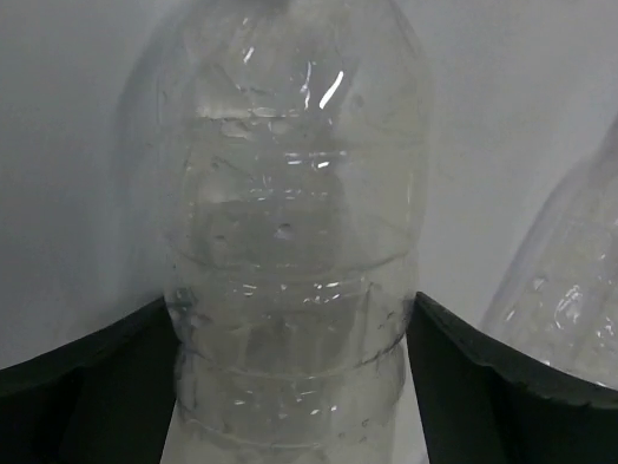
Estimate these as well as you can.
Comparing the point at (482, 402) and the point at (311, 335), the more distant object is the point at (311, 335).
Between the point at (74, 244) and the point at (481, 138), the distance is 0.137 metres.
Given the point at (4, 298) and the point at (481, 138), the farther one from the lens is the point at (481, 138).
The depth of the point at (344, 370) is 0.147 metres.
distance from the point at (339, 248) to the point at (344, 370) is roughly 0.040 metres
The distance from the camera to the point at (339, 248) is 0.138 metres.
